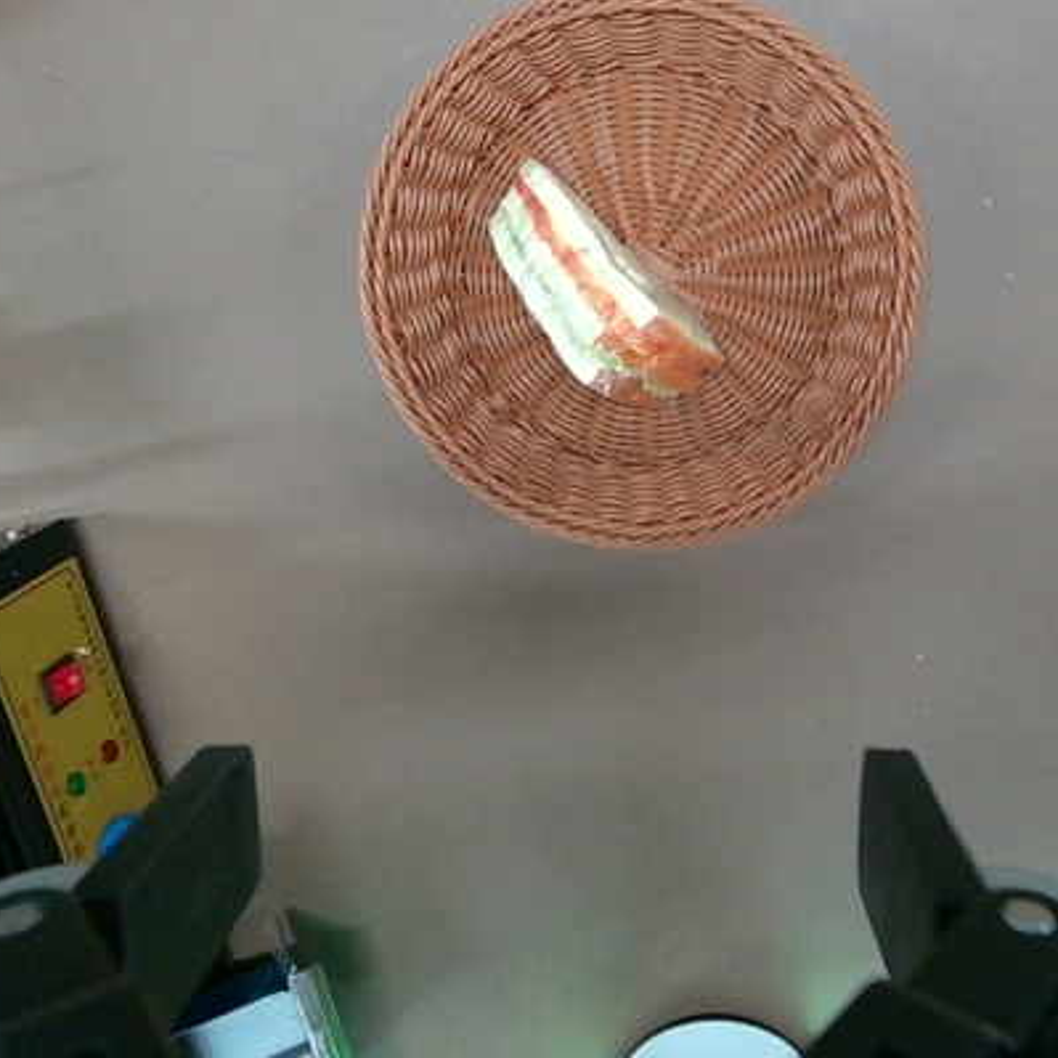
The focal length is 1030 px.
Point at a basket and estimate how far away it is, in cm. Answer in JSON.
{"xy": [717, 136], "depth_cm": 55.6}
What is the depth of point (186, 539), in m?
0.635
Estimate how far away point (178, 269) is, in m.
0.596
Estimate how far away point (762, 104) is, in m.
0.551
